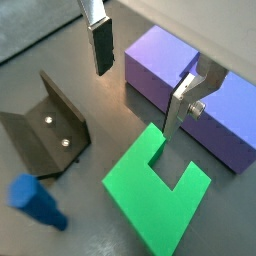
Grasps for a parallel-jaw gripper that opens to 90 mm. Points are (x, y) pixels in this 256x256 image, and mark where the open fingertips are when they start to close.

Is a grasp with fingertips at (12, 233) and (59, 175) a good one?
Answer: Yes

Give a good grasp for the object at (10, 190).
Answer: [[21, 234], [54, 178]]

